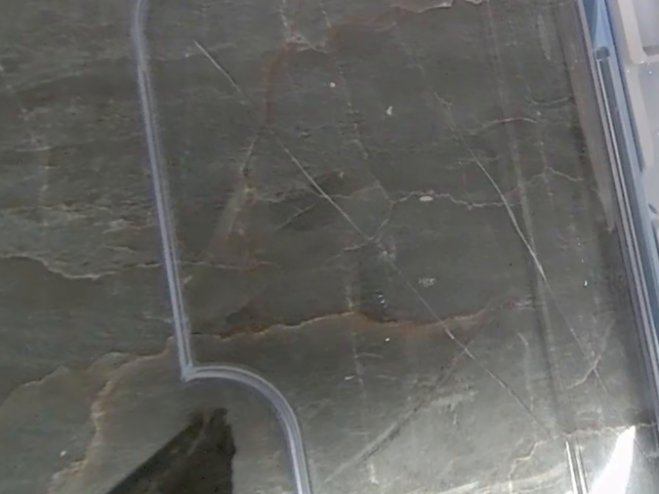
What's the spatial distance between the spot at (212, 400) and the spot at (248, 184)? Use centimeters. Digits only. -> 4.4
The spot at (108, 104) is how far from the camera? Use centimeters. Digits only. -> 16.5
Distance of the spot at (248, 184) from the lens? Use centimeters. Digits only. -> 16.6
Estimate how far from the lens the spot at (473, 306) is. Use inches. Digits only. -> 6.6
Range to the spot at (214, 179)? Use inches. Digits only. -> 6.5
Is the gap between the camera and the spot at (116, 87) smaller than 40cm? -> yes
